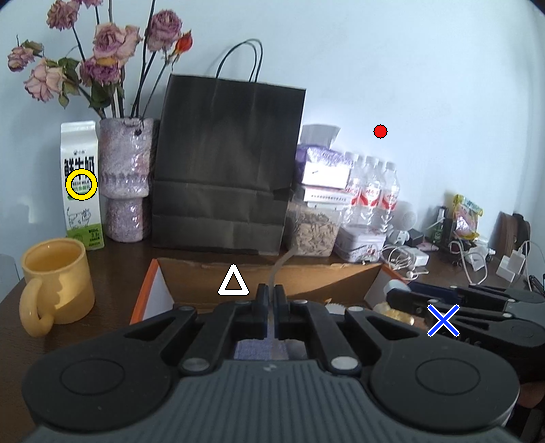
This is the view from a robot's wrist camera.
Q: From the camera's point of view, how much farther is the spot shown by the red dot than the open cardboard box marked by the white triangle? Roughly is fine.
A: 27cm.
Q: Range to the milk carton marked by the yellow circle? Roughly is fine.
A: 34cm.
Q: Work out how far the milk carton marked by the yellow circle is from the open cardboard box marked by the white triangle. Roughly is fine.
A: 31cm.
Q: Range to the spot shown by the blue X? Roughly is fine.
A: 12cm.
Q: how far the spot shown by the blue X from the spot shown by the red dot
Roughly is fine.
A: 58cm.
